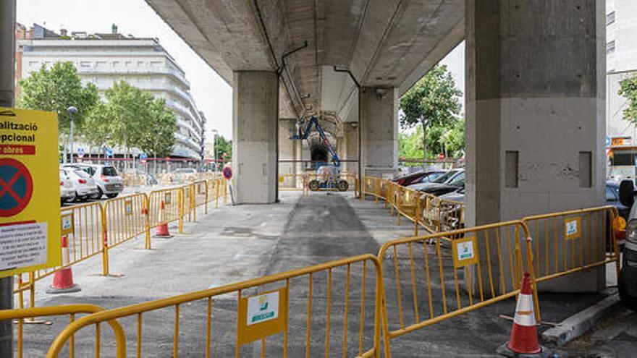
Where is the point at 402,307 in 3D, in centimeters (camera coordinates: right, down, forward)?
(110, 170, 661)

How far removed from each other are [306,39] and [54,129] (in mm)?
18917

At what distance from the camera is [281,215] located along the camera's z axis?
18.2 m

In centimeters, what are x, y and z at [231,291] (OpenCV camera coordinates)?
(-57, 73, 327)

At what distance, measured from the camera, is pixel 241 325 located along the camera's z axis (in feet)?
10.4

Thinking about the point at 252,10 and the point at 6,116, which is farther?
the point at 252,10

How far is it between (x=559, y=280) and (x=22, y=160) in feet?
22.4

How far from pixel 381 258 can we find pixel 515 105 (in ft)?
12.6

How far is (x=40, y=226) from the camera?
344 centimetres

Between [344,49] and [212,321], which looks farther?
[344,49]

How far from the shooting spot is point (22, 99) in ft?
139

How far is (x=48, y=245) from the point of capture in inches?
138

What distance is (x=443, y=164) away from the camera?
1766 inches

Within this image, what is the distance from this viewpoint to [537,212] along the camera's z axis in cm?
704

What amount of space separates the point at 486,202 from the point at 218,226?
31.2 ft

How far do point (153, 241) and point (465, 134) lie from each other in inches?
313

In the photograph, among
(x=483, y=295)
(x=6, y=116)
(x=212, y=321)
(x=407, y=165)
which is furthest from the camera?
(x=407, y=165)

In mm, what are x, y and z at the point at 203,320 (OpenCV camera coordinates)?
(-1382, 1690, 6008)

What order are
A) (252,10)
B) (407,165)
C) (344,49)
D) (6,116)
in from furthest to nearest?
(407,165)
(344,49)
(252,10)
(6,116)

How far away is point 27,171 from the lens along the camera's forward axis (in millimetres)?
3350

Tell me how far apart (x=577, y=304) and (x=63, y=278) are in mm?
7286

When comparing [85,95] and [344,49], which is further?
[85,95]

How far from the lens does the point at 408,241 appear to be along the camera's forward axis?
5047 millimetres
